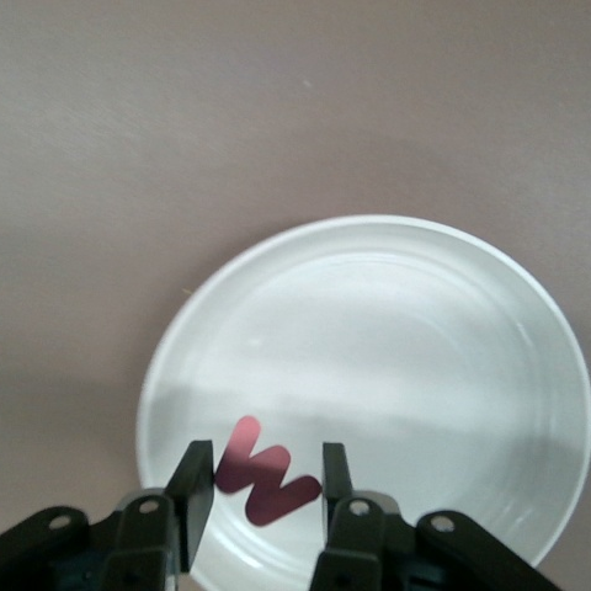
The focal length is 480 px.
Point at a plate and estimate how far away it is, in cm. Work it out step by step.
Pixel: (387, 335)
Opposite edges: (139, 424), (586, 374)
Span in the image = √((586 − 139)² + (424 − 374)²) = 450 px
Physical span ≈ 19.4 cm
Depth = focal length × physical span ÷ span in the image = 480 × 19.4 ÷ 450 = 20.7 cm
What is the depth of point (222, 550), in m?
0.226
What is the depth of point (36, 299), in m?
0.220
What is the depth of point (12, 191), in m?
0.213
